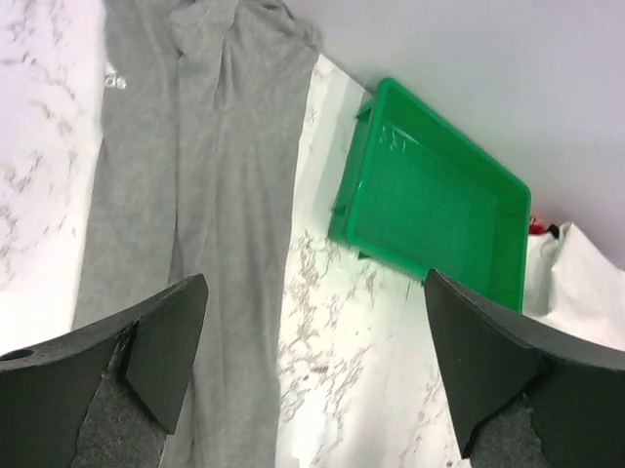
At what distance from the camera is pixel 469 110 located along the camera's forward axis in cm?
56.3

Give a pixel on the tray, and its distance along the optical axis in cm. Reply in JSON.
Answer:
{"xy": [439, 210], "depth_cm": 62.4}

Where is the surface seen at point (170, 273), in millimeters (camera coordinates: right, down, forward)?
(-149, 38, 386)

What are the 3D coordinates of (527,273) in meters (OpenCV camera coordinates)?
(0.361, 0.065, 0.652)

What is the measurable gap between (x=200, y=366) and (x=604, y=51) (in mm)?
552

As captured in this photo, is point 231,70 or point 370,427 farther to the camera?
point 370,427

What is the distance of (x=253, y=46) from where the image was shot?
47.1 centimetres

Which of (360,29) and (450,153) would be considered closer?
(360,29)

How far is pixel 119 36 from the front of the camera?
387 millimetres

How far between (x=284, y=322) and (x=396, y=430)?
0.234 m

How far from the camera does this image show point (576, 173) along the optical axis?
0.610 meters

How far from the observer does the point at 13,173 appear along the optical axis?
1.073 feet

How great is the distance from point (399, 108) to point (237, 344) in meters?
0.389

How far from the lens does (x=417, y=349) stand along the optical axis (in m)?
0.562

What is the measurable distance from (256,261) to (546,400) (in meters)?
0.387

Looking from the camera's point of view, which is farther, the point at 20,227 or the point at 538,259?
the point at 538,259

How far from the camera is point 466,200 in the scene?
2.180 feet

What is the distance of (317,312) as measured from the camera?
47.7 cm
